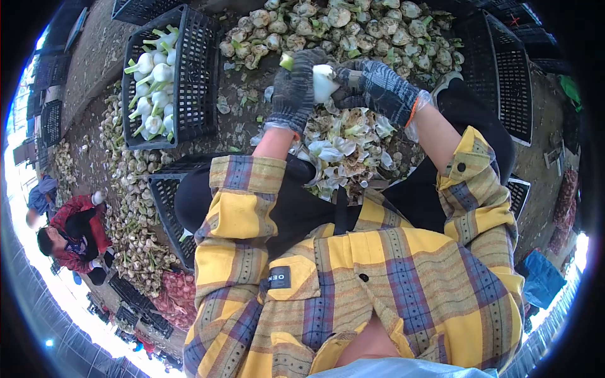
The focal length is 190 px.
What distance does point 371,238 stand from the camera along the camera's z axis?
9.95 inches

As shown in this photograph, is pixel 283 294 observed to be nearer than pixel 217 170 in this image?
Yes

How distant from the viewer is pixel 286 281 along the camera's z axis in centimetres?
20.6

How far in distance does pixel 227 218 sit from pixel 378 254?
0.197 meters

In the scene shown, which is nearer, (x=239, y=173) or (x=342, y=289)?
(x=342, y=289)

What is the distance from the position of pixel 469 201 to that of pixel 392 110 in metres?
0.169

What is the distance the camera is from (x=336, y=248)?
252mm

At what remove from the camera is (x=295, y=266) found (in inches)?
8.61

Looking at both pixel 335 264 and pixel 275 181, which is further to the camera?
pixel 275 181

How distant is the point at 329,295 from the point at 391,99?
0.808 ft

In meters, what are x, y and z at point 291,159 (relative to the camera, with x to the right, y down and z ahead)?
(-0.019, -0.071, 0.503)

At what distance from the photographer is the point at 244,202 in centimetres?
24.0

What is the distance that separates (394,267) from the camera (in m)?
0.198

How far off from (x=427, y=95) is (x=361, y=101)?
0.350ft

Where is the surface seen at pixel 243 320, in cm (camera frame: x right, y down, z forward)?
(-5.7, 13.7, 15.9)

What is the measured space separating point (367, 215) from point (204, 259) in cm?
28.0

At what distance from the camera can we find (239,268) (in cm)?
21.3

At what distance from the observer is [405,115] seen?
0.210 metres

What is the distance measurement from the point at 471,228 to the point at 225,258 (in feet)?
1.040

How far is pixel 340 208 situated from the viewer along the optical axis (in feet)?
1.245

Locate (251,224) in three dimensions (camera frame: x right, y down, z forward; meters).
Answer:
(-0.061, 0.048, 0.240)
